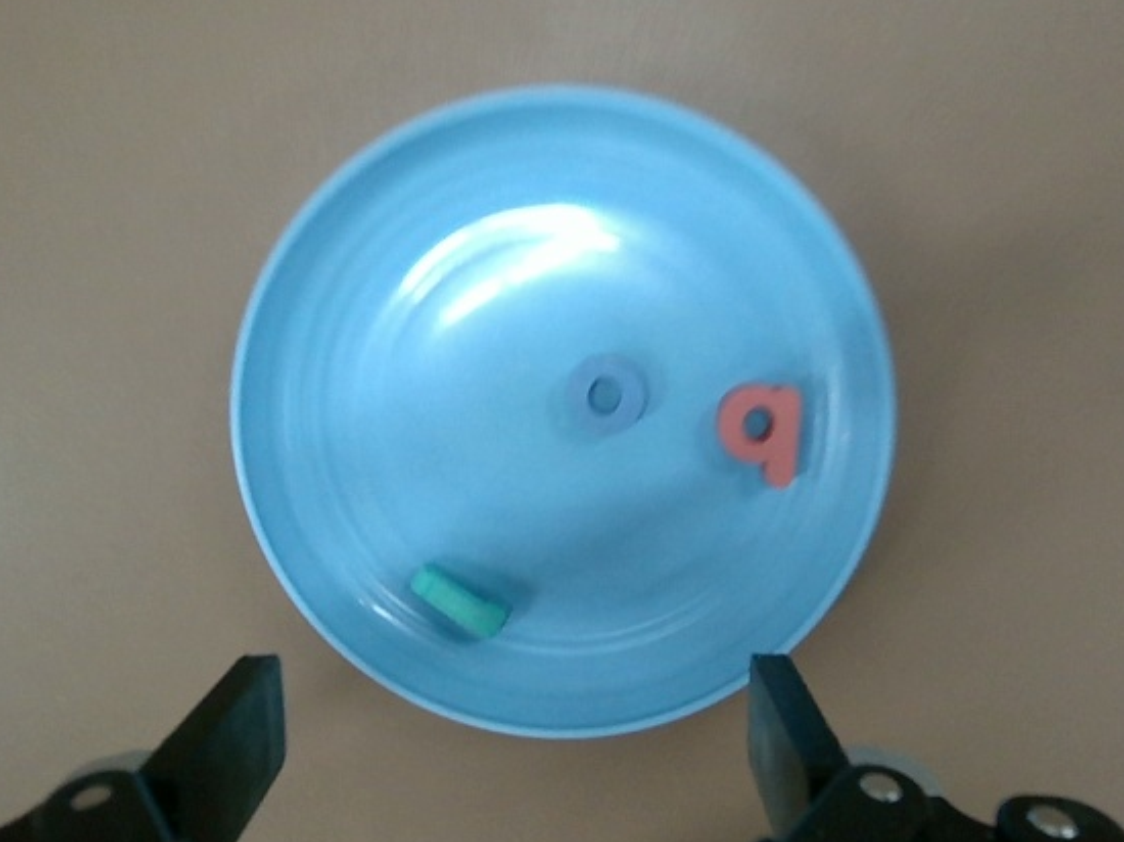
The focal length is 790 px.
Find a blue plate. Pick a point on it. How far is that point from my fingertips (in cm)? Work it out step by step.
Where the fingertips would meet: at (518, 672), depth ≈ 16.4 cm
Blue plate: at (377, 303), depth ≈ 24.9 cm
Ahead = object depth - fingertip depth = 24.9 - 16.4 = 8.5 cm
Right of the fingertips ≈ -5.0 cm
Down from the fingertips ≈ -8.4 cm
Distance = √(ahead² + right² + down²) = √(8.5² + (-5.0)² + (-8.4)²) = 13.0 cm
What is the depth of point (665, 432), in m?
0.25
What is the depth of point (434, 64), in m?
0.25
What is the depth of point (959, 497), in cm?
26.0
